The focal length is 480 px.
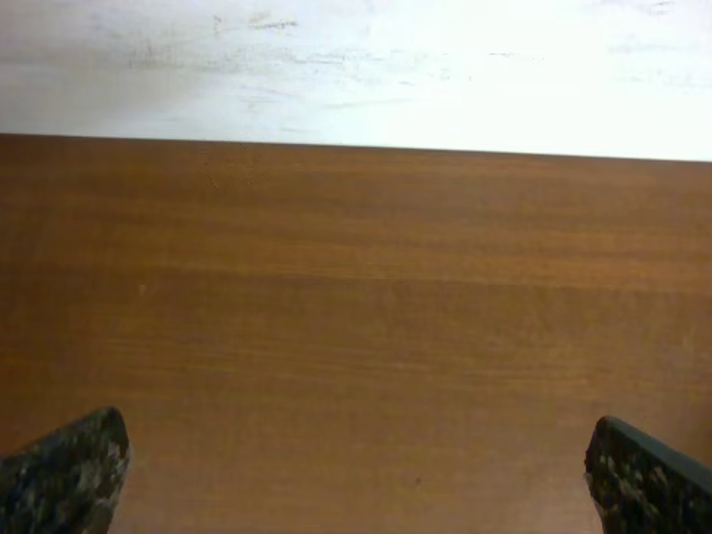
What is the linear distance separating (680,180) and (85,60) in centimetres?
59.9

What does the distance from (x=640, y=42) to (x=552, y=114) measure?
10.2cm

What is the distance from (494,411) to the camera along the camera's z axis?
1.452 ft

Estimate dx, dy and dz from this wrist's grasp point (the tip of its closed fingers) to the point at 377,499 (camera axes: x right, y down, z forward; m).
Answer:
(0.018, 0.172, 0.329)

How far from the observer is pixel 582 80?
16.06 inches

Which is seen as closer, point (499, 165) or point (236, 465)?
point (236, 465)

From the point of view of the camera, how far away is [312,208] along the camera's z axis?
1.680 ft

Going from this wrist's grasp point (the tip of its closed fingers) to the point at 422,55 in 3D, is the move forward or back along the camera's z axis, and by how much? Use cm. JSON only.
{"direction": "forward", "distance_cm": 29.7}

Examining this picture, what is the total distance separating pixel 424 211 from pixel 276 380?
22.7cm

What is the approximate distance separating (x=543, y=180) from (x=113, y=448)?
506mm

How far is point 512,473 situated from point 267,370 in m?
0.243

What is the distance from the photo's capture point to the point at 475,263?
19.16 inches

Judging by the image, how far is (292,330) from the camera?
18.65 inches

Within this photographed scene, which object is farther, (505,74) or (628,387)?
(628,387)

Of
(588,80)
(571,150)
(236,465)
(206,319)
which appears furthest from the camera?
(571,150)

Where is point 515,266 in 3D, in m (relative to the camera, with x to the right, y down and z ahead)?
(0.162, -0.001, 0.485)

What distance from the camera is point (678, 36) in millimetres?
353

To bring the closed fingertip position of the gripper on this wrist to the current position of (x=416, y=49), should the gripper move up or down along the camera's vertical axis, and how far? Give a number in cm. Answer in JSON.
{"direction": "up", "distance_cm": 21.0}

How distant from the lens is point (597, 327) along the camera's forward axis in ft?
1.517

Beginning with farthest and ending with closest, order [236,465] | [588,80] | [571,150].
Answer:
[571,150], [236,465], [588,80]

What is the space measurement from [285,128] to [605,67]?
1.001 ft

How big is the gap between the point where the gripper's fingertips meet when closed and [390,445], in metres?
0.367

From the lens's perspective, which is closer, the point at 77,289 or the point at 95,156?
the point at 77,289

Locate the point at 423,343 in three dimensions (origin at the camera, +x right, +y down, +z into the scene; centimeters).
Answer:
(6.5, 7.4, 46.5)

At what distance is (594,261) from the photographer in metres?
0.482

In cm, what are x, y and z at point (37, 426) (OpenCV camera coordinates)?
(-29.8, 15.0, 45.5)

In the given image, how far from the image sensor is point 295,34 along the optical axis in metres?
0.381
